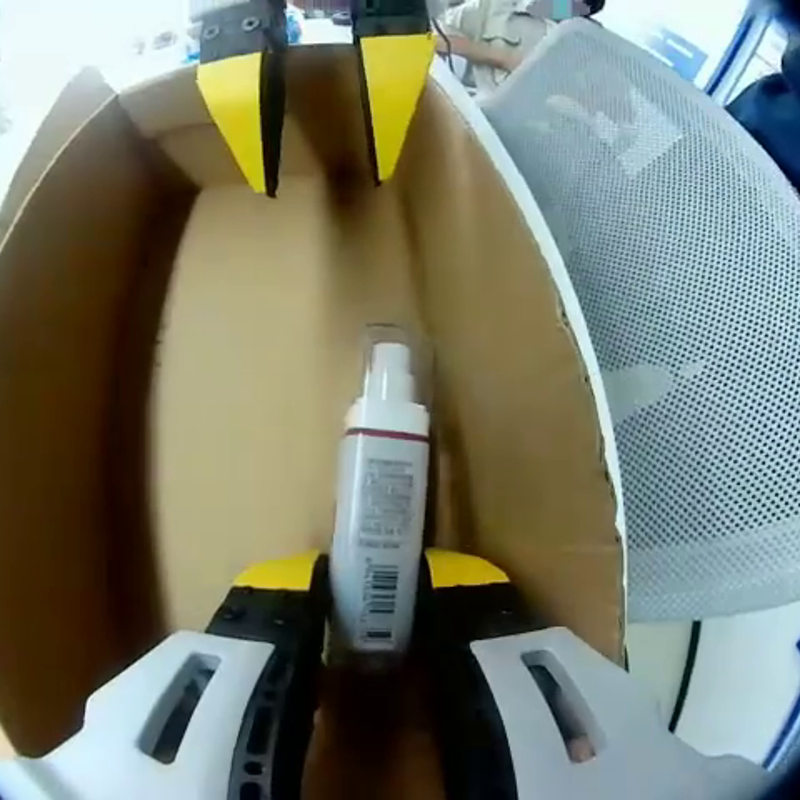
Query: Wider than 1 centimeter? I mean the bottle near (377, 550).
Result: yes
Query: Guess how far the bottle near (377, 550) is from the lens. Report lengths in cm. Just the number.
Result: 9.7
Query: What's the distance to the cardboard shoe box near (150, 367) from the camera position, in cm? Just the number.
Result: 13.7
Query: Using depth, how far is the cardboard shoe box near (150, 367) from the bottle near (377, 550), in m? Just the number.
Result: 0.125
